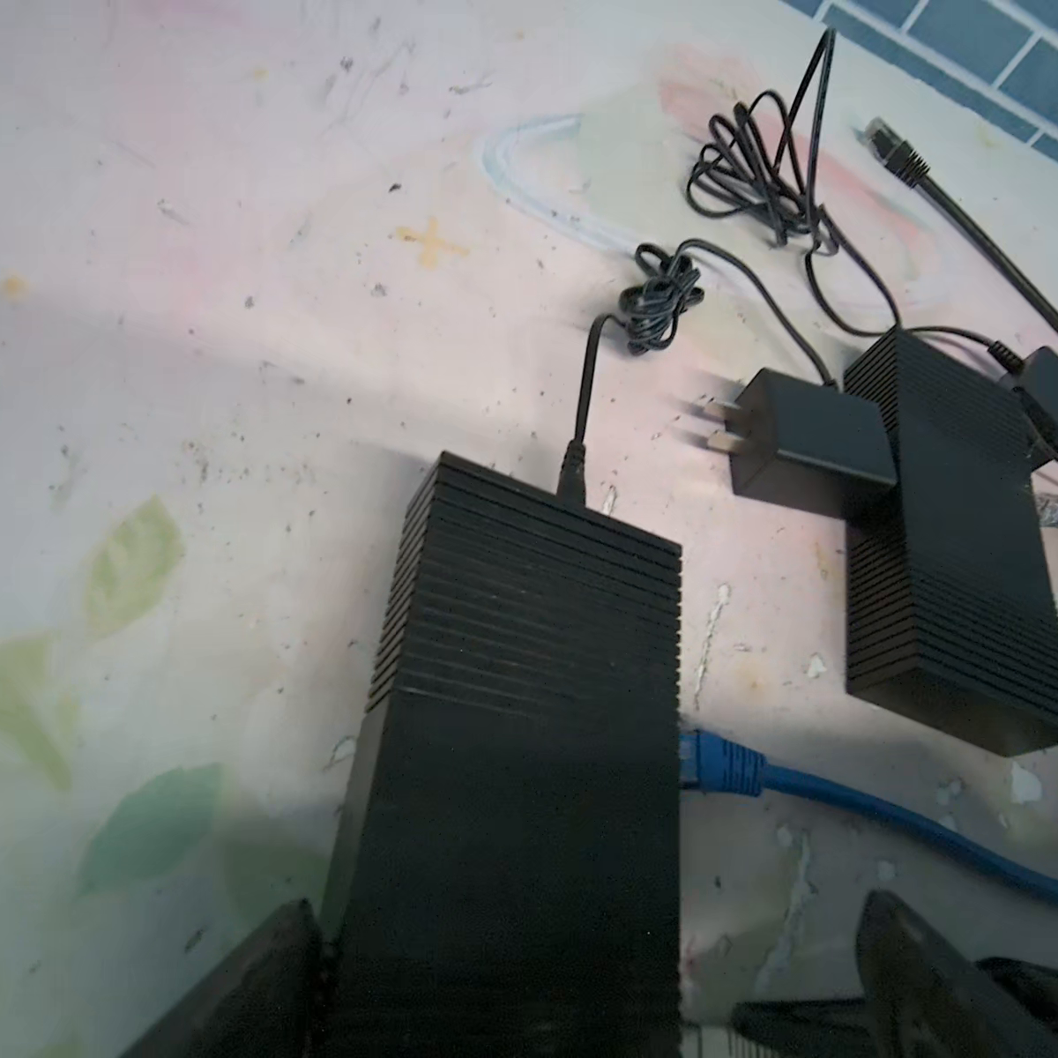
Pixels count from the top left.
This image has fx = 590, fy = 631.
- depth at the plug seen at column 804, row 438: 0.192 metres.
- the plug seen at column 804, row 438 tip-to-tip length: 0.059 metres.
